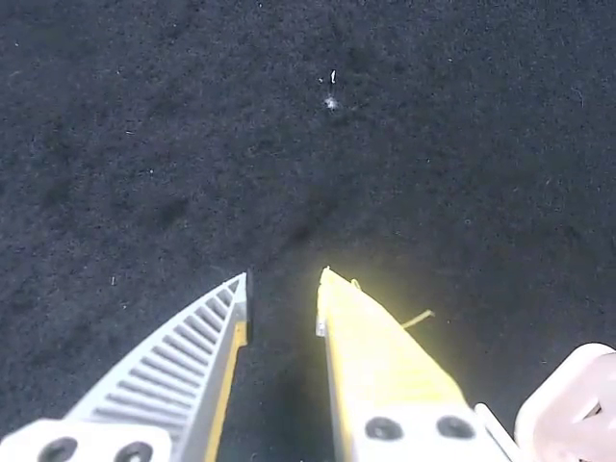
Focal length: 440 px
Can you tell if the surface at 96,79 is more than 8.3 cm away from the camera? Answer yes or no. yes
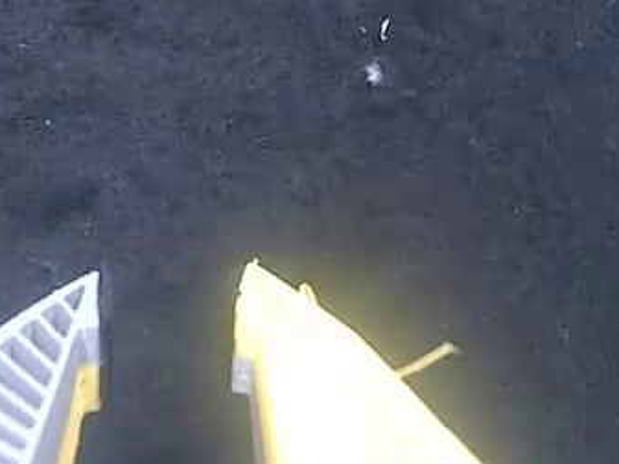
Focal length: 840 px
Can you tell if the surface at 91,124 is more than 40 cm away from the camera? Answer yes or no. no
